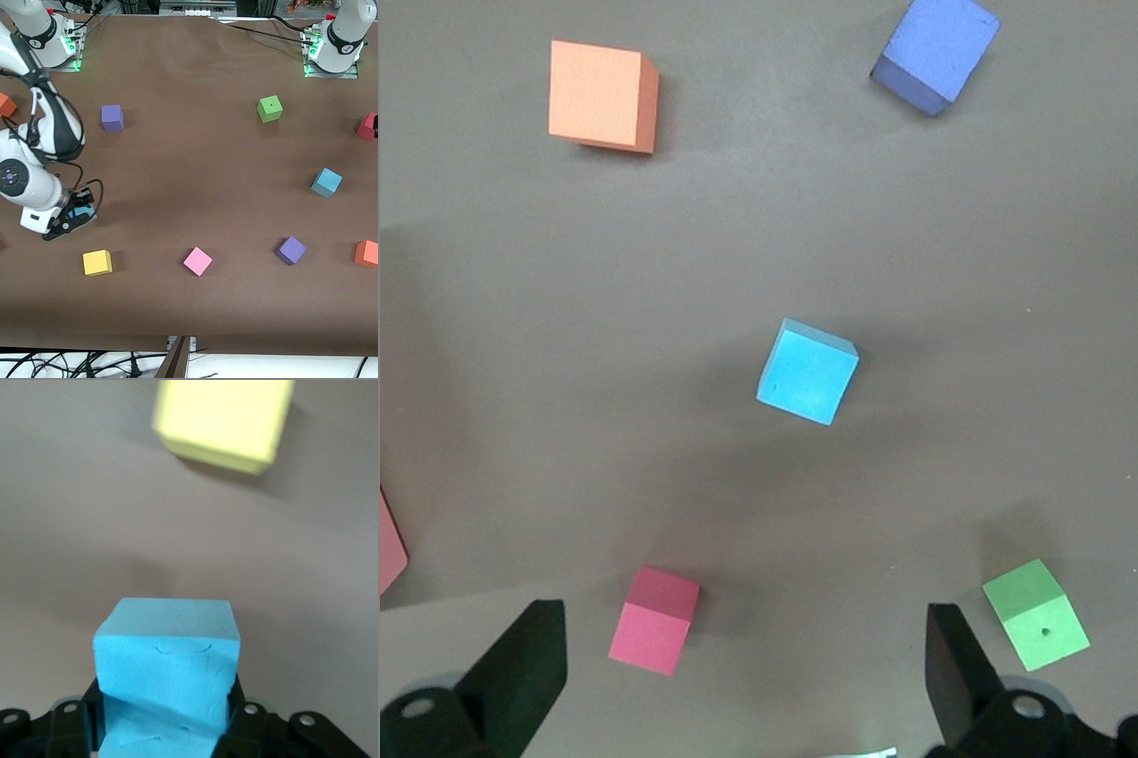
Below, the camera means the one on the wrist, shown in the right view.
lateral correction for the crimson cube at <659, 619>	left
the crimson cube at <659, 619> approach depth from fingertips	34.8 cm
